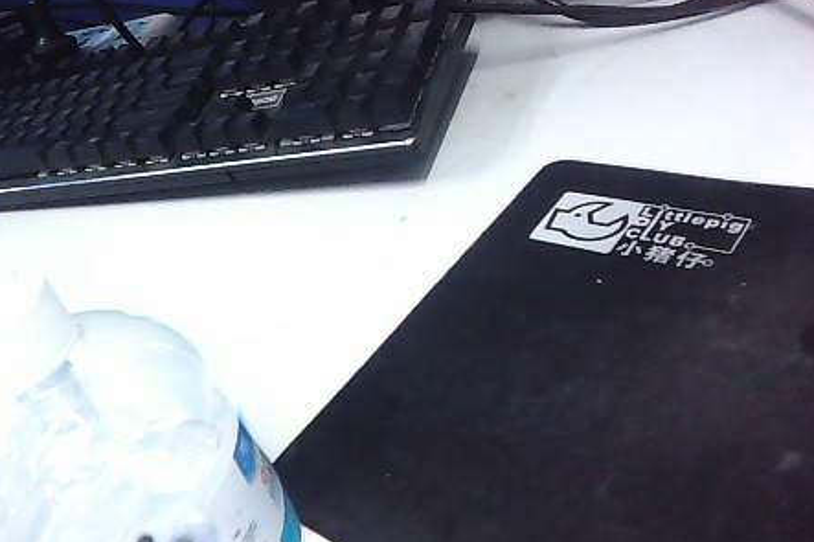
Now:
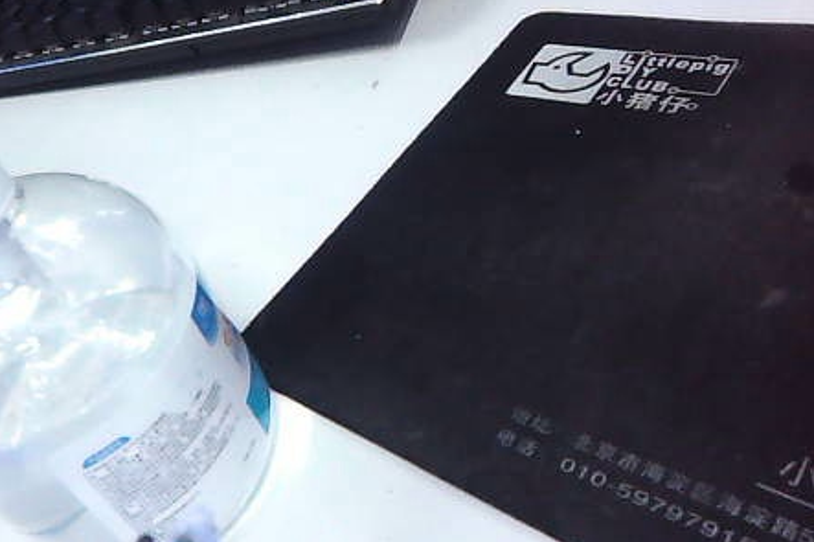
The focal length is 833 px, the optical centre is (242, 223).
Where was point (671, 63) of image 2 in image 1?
[687, 218]
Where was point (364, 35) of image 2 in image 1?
[393, 171]
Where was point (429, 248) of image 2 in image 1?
[456, 389]
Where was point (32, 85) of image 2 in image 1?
[73, 199]
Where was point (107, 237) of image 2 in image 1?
[158, 377]
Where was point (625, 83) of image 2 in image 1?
[644, 235]
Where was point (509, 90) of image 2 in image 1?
[533, 235]
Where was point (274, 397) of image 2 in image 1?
[305, 533]
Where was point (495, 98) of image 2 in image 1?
[518, 241]
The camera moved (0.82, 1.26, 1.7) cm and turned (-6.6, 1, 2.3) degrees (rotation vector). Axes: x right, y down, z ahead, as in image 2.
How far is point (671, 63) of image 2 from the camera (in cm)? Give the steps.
Match in image 1: (687, 218)
Lens distortion: small
Without the rotation = (687, 218) rotated by (6.6, -1, -2.3) degrees = (670, 104)
Disparity in y = 104 - 63 = 41 px
Pixels from centre = 104 - 223 = -119 px
Depth = (focal length × move down - pixels from centre × move ahead) / disparity = (833 × 1.26 - (-119) × 1.7) / 41 = (1049.58 - (-202.3)) / 41 = 1251.88 / 41 = 30.5 cm
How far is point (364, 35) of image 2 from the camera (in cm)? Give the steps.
Match in image 1: (393, 171)
Lens distortion: small
Without the rotation = (393, 171) rotated by (6.6, -1, -2.3) degrees = (376, 68)
Disparity in y = 68 - 35 = 33 px
Pixels from centre = 68 - 223 = -155 px
Depth = (focal length × move down - pixels from centre × move ahead) / disparity = (833 × 1.26 - (-155) × 1.7) / 33 = (1049.58 - (-263.5)) / 33 = 1313.08 / 33 = 39.8 cm
